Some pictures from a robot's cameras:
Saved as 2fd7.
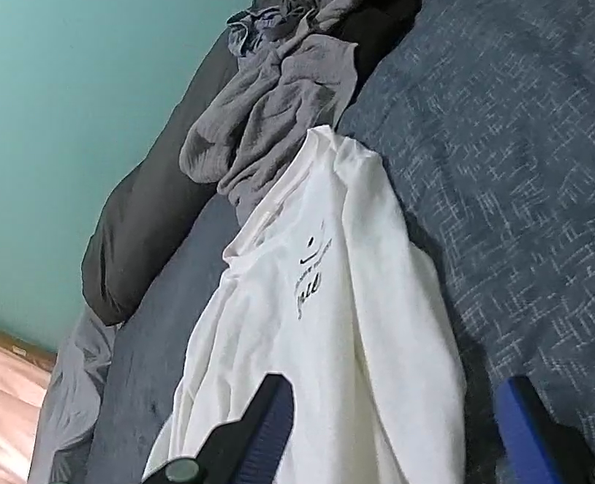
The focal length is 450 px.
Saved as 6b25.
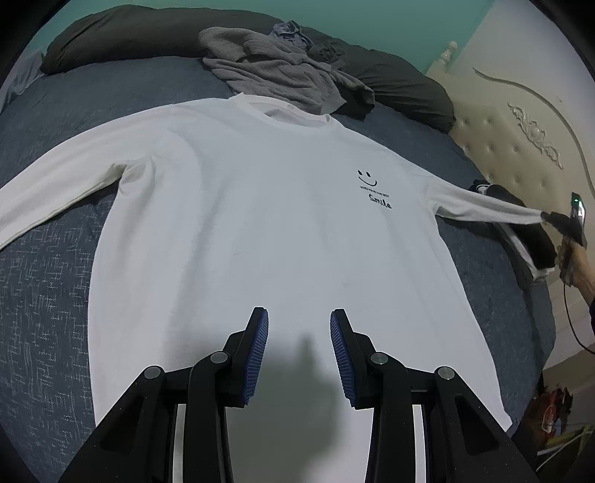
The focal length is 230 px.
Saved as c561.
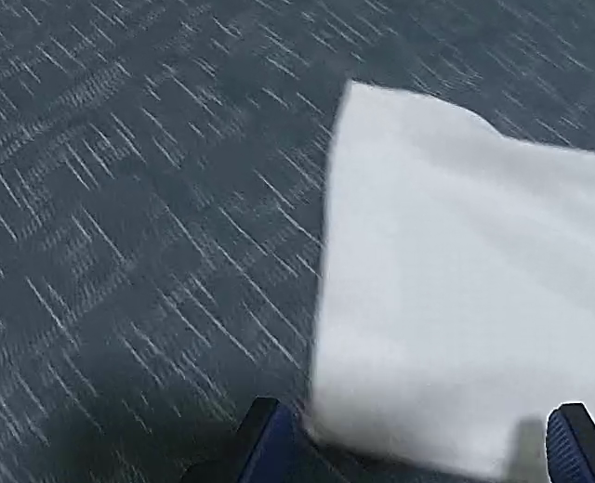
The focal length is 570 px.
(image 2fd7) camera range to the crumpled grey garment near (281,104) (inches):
25
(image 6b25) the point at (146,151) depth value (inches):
8
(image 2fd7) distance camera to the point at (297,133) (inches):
21
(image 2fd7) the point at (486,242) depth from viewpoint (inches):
8
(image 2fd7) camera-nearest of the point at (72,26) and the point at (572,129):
point at (572,129)
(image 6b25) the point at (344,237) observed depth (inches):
10
